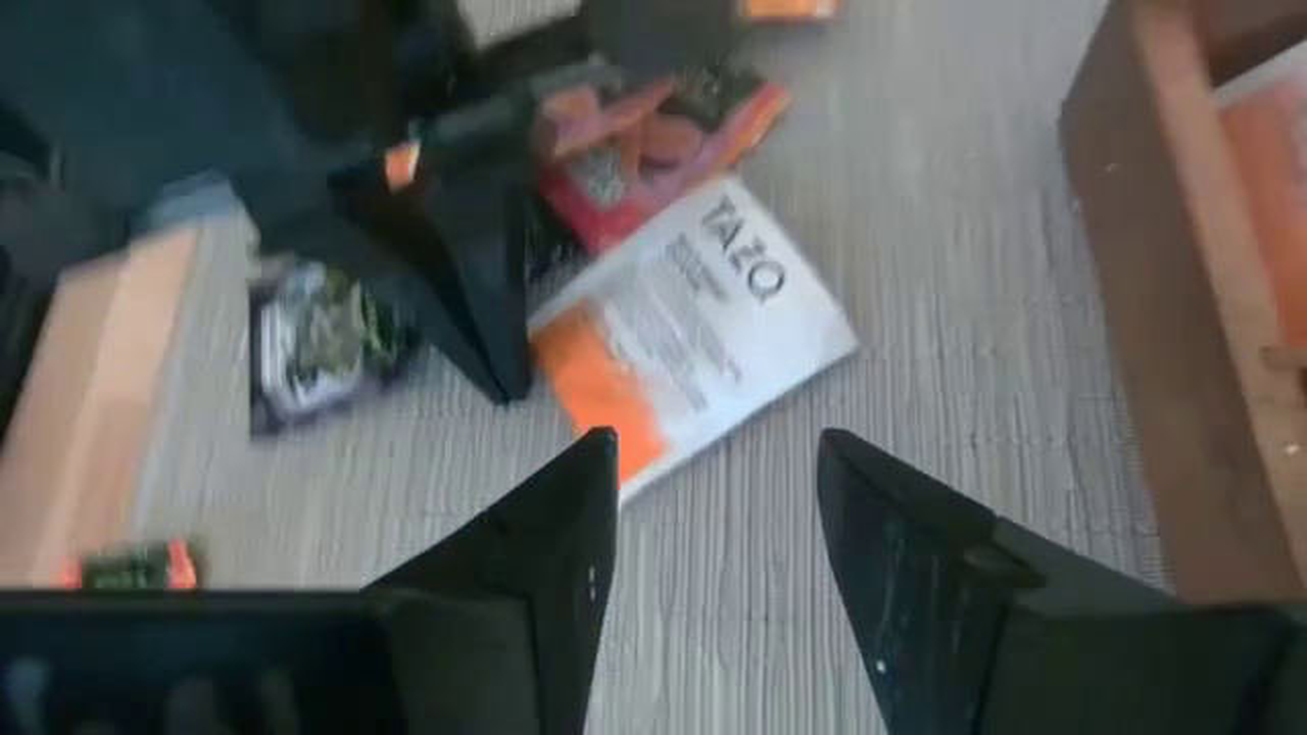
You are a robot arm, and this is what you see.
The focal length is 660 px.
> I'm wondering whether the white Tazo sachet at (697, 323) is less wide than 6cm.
No.
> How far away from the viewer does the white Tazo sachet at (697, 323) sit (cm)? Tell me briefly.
Estimated at 19.3cm.
